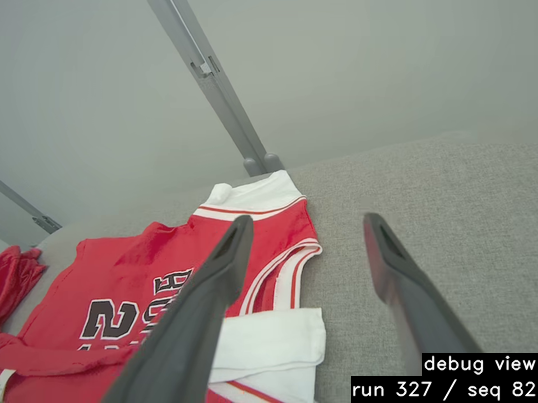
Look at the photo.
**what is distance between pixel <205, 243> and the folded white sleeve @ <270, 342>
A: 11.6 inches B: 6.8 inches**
B

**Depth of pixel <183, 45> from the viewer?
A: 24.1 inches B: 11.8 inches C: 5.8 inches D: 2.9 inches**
A

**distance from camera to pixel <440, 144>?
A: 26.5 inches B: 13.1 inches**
B

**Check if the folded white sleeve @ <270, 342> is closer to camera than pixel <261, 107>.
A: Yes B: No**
A

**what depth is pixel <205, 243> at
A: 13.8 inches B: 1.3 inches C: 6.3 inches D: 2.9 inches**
A

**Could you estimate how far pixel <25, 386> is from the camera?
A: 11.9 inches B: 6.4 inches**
A

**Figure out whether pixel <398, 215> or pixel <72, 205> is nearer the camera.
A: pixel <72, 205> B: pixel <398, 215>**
B

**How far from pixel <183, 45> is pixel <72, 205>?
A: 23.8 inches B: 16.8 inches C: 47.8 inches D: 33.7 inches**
D

